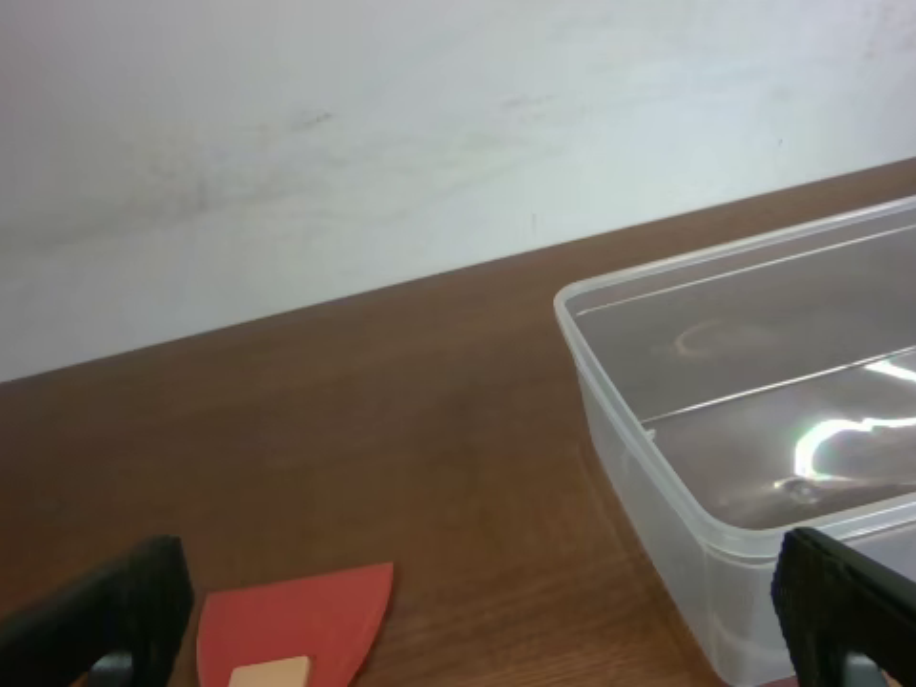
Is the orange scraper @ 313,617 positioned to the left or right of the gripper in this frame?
left
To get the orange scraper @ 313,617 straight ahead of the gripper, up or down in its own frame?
down
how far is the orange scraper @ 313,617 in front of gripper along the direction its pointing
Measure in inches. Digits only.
5.3
